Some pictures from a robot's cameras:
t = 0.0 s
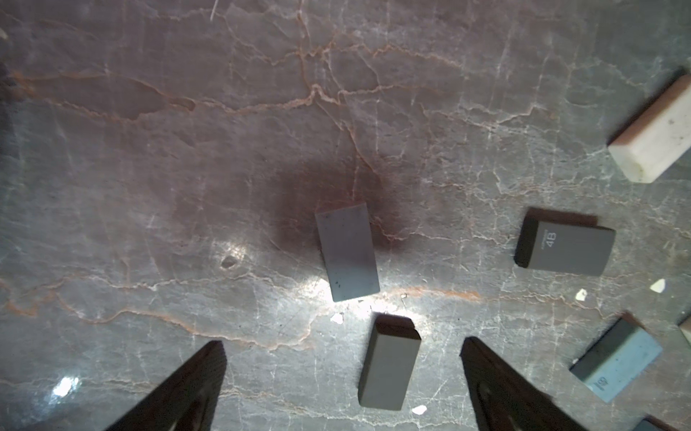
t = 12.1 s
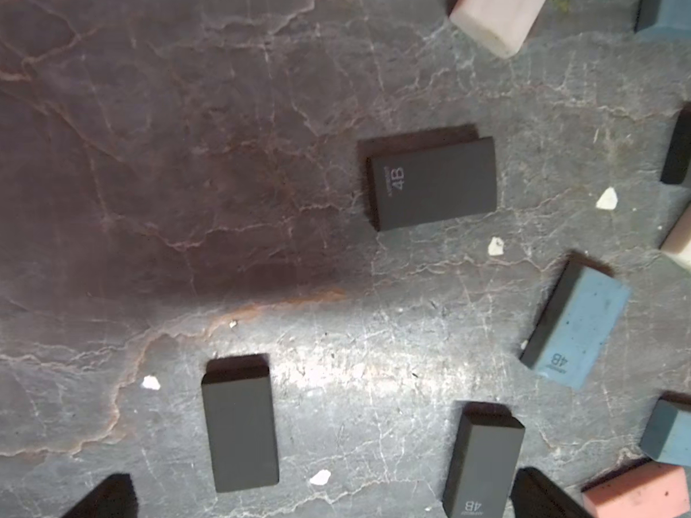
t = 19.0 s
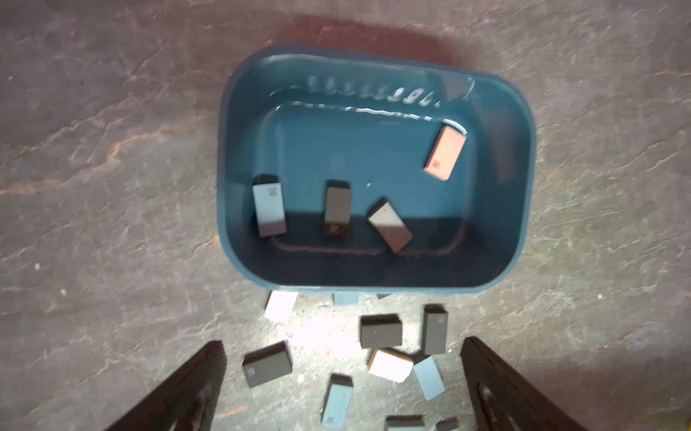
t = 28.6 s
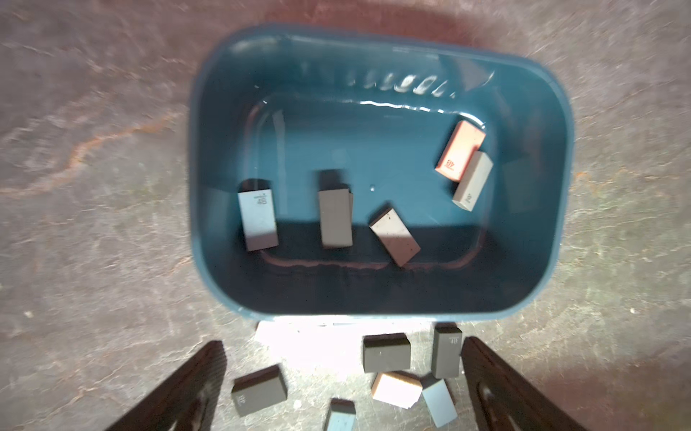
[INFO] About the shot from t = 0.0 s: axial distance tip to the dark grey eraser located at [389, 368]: 0.8in.
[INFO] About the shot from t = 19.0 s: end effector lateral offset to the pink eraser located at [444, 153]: 4.0in to the right.
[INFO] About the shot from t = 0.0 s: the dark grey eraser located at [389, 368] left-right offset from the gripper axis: 1.0in to the right.
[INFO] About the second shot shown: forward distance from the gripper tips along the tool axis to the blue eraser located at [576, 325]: 2.6in.
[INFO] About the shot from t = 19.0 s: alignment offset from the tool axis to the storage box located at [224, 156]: 3.2in to the left / 1.8in up.
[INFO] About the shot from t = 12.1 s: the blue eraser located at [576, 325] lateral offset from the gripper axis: 3.9in to the right.
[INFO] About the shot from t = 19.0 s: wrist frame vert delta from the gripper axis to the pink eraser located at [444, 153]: 1.2in up.
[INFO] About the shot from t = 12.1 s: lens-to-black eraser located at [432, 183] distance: 5.3in.
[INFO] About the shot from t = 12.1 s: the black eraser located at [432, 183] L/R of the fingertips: Right.
